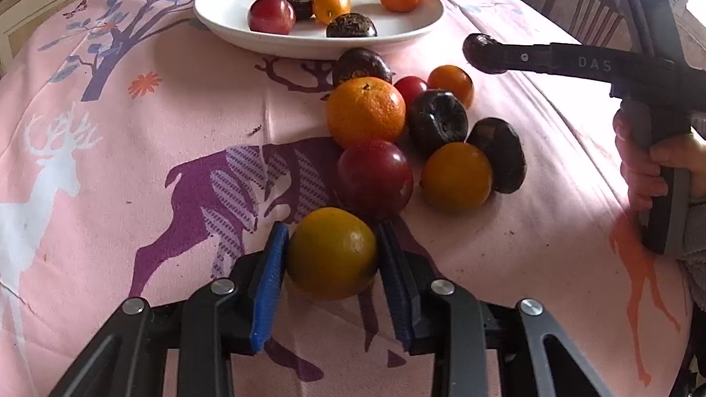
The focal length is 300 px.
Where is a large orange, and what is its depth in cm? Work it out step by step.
Pixel: (364, 108)
Opposite edges: (326, 116), (405, 105)
Apparent size = √((405 - 326)² + (116 - 105)²) = 80 px
Physical size ≈ 4.5 cm
Depth = focal length × physical size / apparent size = 300 × 4.5 / 80 = 16.9 cm
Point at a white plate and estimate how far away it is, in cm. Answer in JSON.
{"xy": [222, 6], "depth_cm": 28.1}
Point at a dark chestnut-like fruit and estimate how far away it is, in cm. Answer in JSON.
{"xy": [353, 24], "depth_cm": 22.5}
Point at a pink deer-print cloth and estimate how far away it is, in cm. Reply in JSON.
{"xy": [137, 150], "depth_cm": 17.3}
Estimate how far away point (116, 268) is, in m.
0.122
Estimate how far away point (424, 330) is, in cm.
6.3
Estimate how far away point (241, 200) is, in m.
0.156
